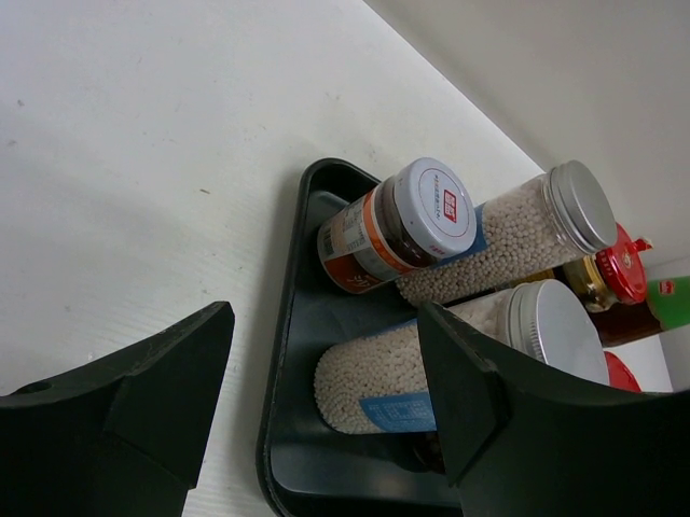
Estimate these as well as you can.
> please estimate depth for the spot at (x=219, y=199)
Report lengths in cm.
Around 26.7 cm
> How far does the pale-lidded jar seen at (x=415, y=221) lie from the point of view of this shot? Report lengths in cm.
Around 23.1 cm
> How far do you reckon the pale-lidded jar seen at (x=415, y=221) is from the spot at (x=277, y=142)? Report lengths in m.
Around 0.139 m
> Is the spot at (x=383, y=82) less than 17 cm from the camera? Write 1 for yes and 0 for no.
0
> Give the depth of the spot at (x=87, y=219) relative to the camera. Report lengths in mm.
Around 214 mm
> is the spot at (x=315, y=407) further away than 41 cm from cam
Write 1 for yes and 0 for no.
0
